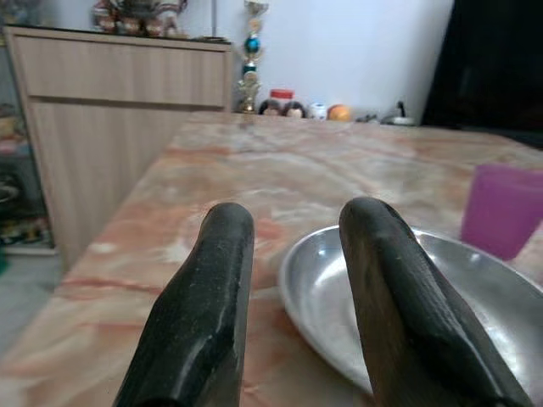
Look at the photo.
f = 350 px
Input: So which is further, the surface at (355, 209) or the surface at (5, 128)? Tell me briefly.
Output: Looks like the surface at (5, 128).
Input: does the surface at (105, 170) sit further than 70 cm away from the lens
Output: yes
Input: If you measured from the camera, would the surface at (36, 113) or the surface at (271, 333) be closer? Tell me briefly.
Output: That would be the surface at (271, 333).
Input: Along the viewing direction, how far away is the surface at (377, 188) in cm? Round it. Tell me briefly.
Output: The surface at (377, 188) sits about 50 cm away.
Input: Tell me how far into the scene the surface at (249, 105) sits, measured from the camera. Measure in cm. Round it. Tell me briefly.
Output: 148 cm from the camera.
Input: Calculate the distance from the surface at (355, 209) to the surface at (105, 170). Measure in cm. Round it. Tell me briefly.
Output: It's about 112 cm.
